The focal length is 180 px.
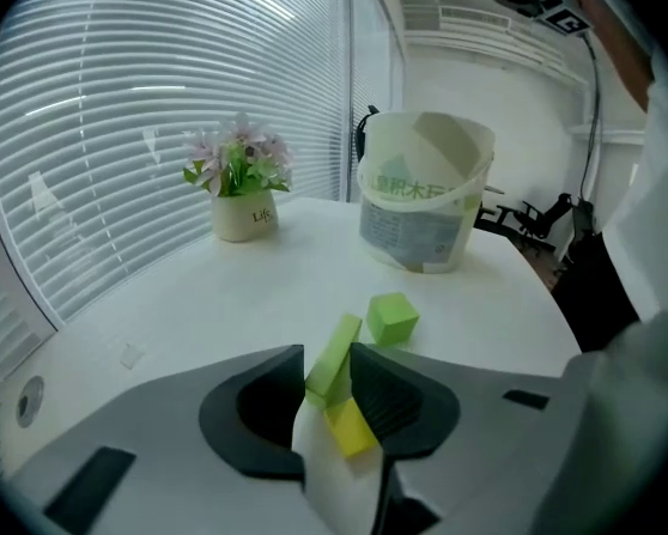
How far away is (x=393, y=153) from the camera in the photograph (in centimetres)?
17.1

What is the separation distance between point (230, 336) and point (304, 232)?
22.4 cm

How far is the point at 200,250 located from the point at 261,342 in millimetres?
224

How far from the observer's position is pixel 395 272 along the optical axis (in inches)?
8.93

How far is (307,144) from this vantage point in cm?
53.9

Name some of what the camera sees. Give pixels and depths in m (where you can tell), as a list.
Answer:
- yellow block [351,427]
- long green block [335,353]
- green cube [392,317]: 0.127 m

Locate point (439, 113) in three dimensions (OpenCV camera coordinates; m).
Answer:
(0.103, -0.148, 0.126)

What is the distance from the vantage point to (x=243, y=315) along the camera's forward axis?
0.527 feet

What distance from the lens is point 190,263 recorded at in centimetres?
22.7

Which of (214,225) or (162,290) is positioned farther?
(214,225)

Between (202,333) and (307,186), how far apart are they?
0.597 meters

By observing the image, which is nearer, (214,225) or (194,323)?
(194,323)

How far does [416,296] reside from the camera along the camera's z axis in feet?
0.621

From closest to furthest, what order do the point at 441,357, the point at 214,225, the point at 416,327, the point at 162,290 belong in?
1. the point at 441,357
2. the point at 416,327
3. the point at 162,290
4. the point at 214,225

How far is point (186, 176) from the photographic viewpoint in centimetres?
22.6

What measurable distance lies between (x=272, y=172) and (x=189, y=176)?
0.151 metres

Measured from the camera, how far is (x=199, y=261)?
9.21 inches

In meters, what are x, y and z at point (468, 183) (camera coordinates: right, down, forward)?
(0.144, -0.088, 0.156)
